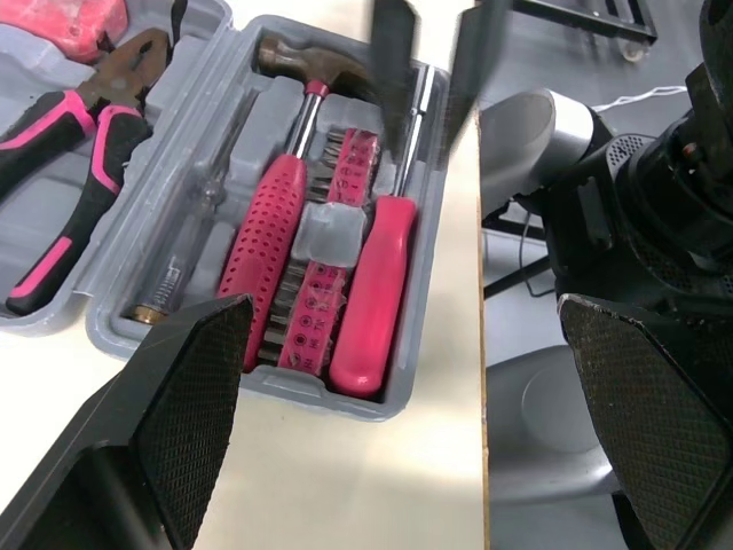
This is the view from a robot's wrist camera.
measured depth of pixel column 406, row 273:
7.8 inches
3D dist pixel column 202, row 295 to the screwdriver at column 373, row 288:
2.7 inches
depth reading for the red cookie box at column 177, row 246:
not visible
